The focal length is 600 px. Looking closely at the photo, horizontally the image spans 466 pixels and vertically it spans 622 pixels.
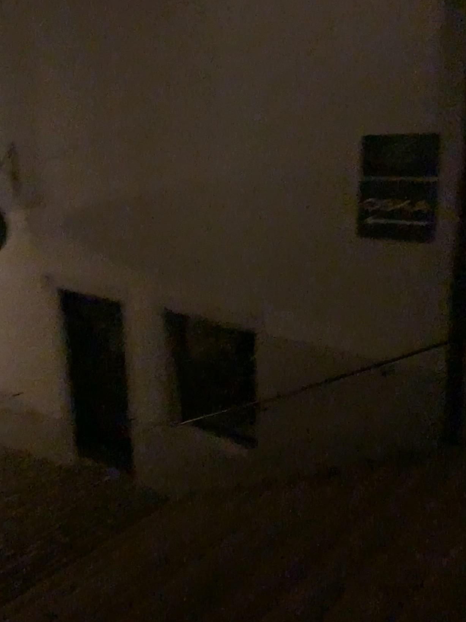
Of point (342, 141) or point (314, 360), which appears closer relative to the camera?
point (342, 141)

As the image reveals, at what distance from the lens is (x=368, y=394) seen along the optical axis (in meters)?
4.65

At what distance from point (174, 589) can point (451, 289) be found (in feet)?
8.42

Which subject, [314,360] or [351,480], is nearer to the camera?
[351,480]

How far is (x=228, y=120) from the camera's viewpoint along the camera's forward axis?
488 cm

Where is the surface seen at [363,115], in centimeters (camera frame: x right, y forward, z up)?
(89, 411, 134)

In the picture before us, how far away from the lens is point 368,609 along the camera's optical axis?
8.32 ft

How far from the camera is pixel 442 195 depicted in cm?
387

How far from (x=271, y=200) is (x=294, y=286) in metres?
0.71

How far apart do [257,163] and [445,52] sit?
63.8 inches

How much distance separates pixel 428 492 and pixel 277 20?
11.1 ft

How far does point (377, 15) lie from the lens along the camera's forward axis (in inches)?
153

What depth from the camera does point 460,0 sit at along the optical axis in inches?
139

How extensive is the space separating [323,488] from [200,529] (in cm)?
101

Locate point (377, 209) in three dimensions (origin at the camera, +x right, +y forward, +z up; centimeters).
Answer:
(101, 421, 71)

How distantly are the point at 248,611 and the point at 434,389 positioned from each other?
2.11 meters

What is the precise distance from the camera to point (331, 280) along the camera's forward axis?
461 cm

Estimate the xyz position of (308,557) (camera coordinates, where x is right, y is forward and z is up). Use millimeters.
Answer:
(414, 3301, -1342)

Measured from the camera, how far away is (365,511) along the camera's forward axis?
12.1 feet

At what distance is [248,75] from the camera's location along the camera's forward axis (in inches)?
182
